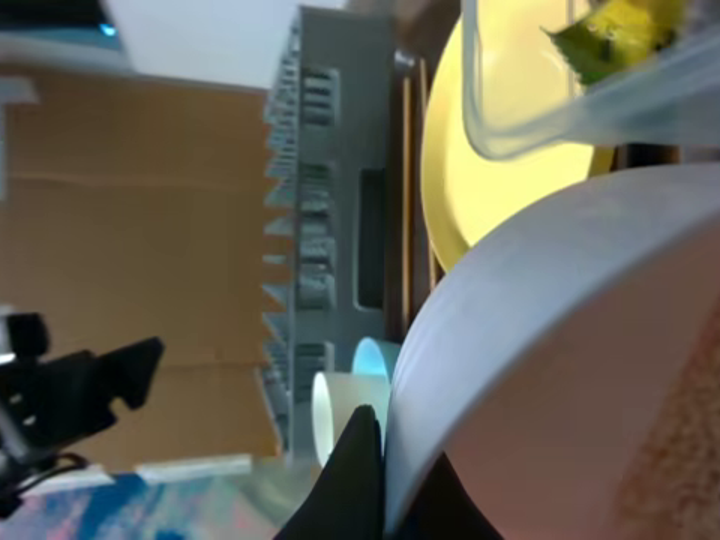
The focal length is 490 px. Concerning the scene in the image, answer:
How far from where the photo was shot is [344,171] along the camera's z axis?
510 millimetres

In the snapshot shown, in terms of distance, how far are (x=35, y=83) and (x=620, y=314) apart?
1.166m

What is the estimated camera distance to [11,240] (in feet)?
3.124

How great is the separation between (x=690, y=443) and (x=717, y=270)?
47mm

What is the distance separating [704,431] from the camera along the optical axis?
0.384 feet

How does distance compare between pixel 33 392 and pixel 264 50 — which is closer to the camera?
pixel 33 392

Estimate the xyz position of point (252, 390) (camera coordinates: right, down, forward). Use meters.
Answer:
(-0.233, 0.263, 1.071)

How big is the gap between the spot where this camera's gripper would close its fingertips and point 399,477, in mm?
29

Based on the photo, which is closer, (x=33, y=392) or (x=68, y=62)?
(x=33, y=392)

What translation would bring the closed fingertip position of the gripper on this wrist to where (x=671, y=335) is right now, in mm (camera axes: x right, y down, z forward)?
(71, -19, 18)

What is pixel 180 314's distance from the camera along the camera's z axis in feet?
3.390

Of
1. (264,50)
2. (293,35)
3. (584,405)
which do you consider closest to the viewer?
(584,405)

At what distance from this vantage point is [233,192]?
1065 millimetres

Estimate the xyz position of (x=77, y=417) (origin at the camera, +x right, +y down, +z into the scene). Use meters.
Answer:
(-0.240, 0.126, 0.420)

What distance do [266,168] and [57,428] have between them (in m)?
0.770

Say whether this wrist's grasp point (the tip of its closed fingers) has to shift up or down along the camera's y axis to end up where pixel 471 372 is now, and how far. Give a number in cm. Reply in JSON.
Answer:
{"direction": "up", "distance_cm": 2.0}

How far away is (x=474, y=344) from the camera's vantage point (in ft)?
0.237

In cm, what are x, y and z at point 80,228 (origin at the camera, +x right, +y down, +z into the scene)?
(-55.5, -8.2, 98.3)

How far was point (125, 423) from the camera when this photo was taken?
1.001m

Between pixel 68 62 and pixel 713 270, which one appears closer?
pixel 713 270

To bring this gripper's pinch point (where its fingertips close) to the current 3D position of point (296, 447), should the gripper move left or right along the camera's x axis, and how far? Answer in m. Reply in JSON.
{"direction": "left", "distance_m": 0.069}

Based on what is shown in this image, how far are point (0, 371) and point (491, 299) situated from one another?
490mm

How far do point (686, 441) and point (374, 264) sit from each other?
0.408 metres

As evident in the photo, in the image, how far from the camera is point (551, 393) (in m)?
0.117

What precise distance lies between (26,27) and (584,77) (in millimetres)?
1132

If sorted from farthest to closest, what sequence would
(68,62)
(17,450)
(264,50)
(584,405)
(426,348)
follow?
(68,62), (264,50), (17,450), (584,405), (426,348)

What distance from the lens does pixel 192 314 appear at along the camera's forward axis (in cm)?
104.0
